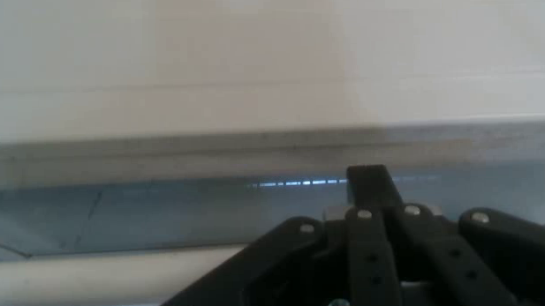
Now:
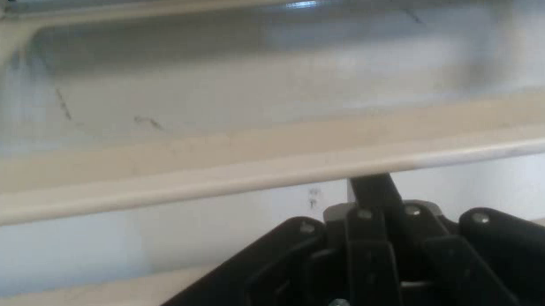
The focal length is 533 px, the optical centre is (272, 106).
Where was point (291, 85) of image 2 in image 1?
out of view
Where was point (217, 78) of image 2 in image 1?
out of view
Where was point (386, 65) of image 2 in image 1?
out of view
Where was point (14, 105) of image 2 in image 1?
out of view
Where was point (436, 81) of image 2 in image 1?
out of view
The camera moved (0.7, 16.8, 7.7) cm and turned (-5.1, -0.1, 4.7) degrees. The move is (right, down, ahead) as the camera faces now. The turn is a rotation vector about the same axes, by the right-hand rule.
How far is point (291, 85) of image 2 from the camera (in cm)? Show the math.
Match in image 1: out of view, so can't triangulate
Depth ≈ 40.0 cm
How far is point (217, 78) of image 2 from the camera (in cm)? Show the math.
Match in image 1: out of view, so can't triangulate
Depth ≈ 40.1 cm
